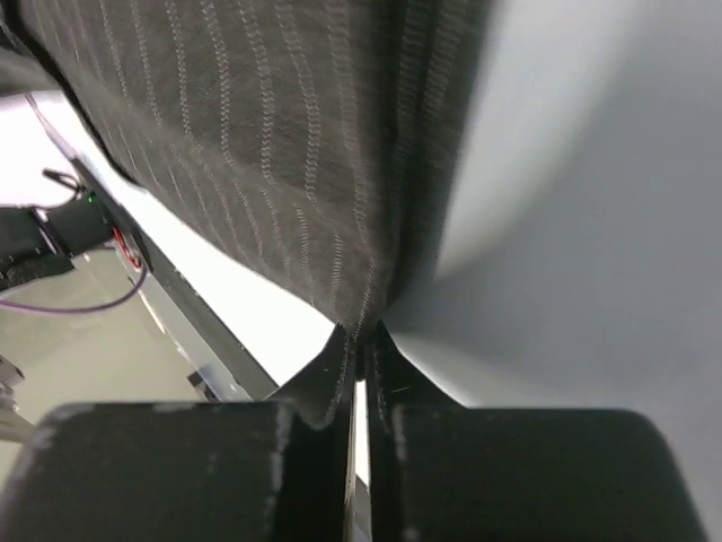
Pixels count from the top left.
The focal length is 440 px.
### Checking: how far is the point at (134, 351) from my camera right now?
Roughly 2.575 m from the viewpoint.

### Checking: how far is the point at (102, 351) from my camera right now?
Roughly 2.523 m from the viewpoint.

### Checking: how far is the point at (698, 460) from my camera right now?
Roughly 0.084 m from the viewpoint.

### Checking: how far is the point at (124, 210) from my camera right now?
Roughly 0.496 m from the viewpoint.

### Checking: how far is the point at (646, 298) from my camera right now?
Roughly 0.074 m from the viewpoint.

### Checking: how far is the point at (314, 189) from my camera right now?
Roughly 0.115 m from the viewpoint.

